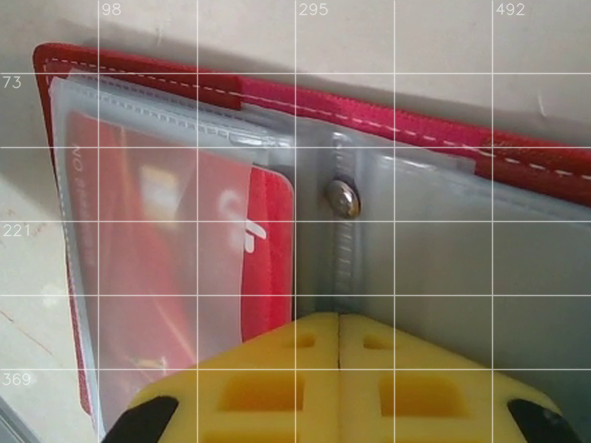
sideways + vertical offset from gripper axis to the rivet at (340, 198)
left: 0 millimetres, then up: 29 millimetres
